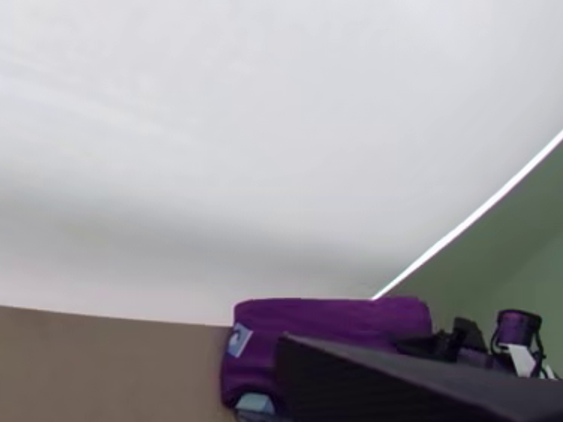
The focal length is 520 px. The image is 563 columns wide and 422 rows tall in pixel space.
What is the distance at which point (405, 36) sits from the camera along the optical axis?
0.554 meters

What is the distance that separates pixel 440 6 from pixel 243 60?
25.2cm

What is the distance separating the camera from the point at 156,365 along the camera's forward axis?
0.625m

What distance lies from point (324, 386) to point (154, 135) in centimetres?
43.1

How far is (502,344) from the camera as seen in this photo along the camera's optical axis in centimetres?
66.3

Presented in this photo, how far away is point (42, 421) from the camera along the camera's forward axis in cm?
45.4

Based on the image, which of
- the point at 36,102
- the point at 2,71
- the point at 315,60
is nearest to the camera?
the point at 2,71

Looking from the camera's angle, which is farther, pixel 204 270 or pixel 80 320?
pixel 204 270

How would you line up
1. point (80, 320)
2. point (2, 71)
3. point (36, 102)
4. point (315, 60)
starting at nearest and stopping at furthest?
1. point (2, 71)
2. point (36, 102)
3. point (315, 60)
4. point (80, 320)

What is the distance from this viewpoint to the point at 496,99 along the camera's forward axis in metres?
0.765

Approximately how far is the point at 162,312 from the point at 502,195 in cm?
80.2

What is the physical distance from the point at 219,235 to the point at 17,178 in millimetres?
301

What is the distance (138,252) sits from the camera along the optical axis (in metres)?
0.623

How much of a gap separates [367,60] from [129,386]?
18.32 inches

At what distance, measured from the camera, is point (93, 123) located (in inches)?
17.28

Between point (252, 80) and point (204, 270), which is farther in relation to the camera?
point (204, 270)

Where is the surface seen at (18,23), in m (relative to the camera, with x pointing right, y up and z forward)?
(-0.186, 0.143, 0.328)

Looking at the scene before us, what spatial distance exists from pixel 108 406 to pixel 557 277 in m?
1.823

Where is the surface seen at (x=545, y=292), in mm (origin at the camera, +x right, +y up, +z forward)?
(1067, -299, 1832)

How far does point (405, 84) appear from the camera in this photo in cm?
62.3

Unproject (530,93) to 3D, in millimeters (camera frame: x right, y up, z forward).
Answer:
(449, 195, 814)

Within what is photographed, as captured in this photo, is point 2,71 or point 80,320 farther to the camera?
point 80,320

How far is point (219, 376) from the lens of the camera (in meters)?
0.700
